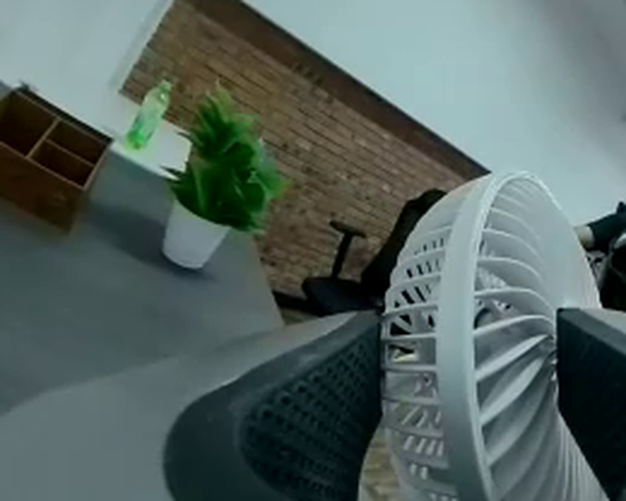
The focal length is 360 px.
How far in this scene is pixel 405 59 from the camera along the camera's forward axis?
1922mm

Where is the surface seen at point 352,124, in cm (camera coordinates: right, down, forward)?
(20.6, -73.6, 211.0)

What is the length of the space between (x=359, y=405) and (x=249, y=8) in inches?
80.08

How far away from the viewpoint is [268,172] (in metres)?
0.671

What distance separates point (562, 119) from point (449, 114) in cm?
122.1

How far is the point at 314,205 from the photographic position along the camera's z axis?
2276 mm

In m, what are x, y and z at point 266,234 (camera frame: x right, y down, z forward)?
(-0.271, -0.088, 2.277)

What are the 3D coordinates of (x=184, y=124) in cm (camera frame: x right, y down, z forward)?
(-68.9, -60.6, 191.5)

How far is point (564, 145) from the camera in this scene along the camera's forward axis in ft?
8.353

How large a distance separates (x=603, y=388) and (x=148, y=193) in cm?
92.7

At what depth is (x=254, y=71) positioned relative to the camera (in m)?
1.869

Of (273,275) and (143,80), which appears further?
(273,275)

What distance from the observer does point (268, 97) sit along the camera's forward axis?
6.377 feet

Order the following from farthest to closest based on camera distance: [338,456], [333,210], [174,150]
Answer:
[333,210], [174,150], [338,456]

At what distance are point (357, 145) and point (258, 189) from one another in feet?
5.424

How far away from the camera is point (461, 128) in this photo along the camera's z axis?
221.8cm

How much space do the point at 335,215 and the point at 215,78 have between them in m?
1.050

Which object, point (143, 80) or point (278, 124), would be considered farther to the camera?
point (278, 124)

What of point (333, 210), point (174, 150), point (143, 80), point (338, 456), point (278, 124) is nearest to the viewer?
point (338, 456)

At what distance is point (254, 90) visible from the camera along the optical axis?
1.912m

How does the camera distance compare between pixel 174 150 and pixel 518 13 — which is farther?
pixel 518 13

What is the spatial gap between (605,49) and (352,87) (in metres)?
2.532

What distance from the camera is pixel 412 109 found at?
6.826 feet
